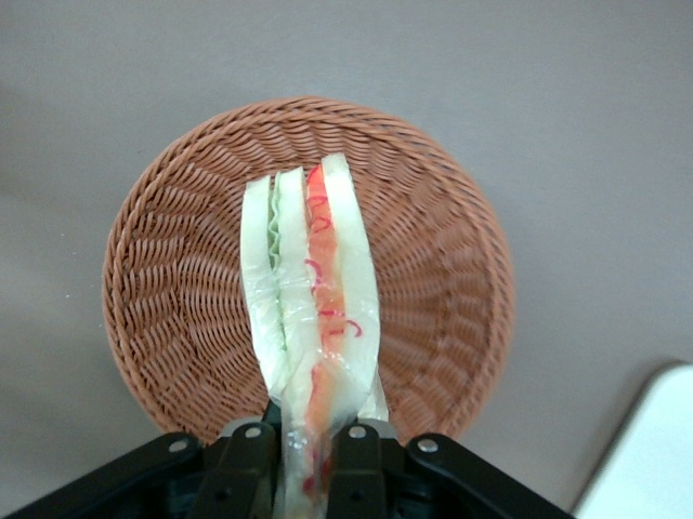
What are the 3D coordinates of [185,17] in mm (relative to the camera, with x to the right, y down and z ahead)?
(-122, -185, 311)

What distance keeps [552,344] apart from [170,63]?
38.3 cm

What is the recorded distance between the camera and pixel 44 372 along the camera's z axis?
0.369 meters

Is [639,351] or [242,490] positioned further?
[639,351]

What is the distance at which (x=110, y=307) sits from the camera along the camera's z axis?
11.93 inches

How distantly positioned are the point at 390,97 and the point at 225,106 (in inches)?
4.99

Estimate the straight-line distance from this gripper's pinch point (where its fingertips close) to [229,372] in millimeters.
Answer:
214

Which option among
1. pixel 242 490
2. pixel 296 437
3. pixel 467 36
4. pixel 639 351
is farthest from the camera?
pixel 639 351

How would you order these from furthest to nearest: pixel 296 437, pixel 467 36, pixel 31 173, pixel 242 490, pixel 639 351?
1. pixel 639 351
2. pixel 31 173
3. pixel 467 36
4. pixel 296 437
5. pixel 242 490

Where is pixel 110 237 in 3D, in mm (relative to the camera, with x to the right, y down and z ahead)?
(-166, -19, 291)

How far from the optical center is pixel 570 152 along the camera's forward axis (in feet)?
1.067

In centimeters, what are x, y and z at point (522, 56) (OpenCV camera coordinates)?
(12.9, -15.6, 31.2)

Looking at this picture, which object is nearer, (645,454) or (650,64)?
(650,64)

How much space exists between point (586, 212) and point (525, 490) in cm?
29.9

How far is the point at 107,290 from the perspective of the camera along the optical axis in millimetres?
300

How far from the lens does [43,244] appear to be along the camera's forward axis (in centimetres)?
34.7

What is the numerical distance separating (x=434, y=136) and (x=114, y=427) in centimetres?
37.7

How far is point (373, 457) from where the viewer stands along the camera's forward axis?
4.11 inches

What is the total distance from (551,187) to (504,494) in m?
0.293

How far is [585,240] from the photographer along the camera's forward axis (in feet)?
1.111

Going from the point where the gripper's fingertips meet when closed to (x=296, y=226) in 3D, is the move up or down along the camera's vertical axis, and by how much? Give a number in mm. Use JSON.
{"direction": "up", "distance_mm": 66}

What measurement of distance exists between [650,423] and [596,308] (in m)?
0.118

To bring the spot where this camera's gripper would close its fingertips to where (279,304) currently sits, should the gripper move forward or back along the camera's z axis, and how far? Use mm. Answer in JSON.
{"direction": "back", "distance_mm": 22}

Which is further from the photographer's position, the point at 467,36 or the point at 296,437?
the point at 467,36

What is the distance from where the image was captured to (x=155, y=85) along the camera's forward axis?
321 millimetres

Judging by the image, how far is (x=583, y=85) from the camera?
31.5 cm

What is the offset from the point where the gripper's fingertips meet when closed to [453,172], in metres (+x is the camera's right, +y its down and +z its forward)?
(0.080, -0.113, 0.111)
